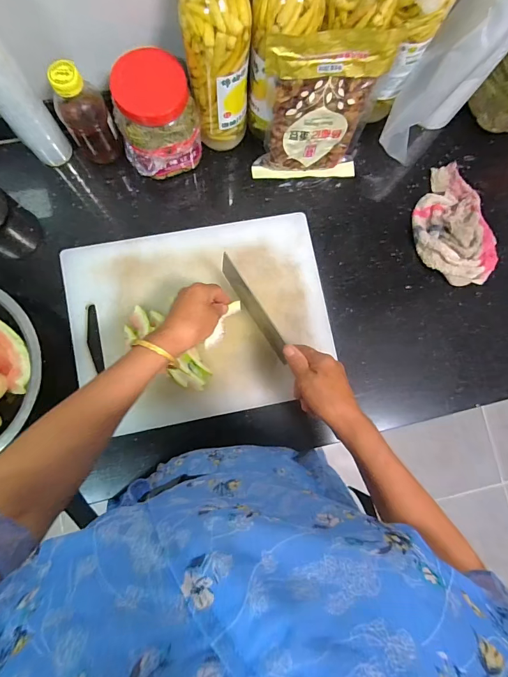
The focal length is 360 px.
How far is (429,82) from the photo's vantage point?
524 millimetres

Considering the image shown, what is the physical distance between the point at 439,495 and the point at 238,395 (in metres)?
1.182

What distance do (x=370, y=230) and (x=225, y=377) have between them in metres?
0.347

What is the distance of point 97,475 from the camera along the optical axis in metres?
0.535

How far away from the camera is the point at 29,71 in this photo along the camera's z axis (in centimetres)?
48.8

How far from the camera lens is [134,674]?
5.23 inches

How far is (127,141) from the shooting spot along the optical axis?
0.519 m

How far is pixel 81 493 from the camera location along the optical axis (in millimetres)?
528

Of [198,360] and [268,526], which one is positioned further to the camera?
[198,360]

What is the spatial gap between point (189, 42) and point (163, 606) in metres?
0.532

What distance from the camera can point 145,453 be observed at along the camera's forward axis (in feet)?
1.820

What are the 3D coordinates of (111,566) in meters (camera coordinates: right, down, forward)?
(-0.063, 0.101, 0.159)

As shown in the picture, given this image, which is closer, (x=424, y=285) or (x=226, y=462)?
(x=226, y=462)

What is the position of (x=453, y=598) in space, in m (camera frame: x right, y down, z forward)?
(0.094, 0.122, 0.169)

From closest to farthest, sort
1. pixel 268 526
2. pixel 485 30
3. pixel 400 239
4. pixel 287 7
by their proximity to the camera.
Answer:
pixel 268 526 → pixel 287 7 → pixel 485 30 → pixel 400 239

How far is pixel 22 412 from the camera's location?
46.7 cm

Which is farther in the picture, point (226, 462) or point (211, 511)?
point (226, 462)

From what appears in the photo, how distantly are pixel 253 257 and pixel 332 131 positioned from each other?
0.718 ft

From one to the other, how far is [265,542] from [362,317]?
1.515 ft

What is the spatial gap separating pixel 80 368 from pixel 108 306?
103 mm

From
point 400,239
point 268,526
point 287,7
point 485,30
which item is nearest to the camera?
point 268,526

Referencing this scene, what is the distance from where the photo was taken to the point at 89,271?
54.5 cm

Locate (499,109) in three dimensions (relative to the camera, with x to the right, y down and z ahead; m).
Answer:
(0.413, -0.386, 0.607)
